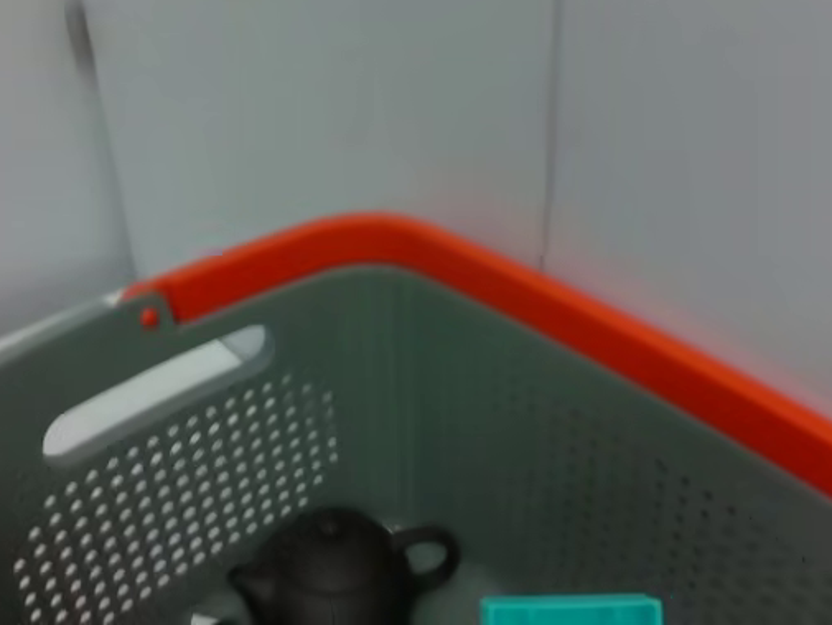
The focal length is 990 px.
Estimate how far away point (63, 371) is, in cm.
40.7
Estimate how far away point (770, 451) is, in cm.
35.2
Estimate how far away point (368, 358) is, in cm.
49.8
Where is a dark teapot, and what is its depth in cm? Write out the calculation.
Position in the image: (336, 569)
Endpoints: (236, 565), (457, 565)
Size in pixels = 457 - 236 = 221 px
Actual size ≈ 11.4 cm
Depth = focal length * actual size / size in pixels = 990 * 11.4 / 221 = 51.1 cm
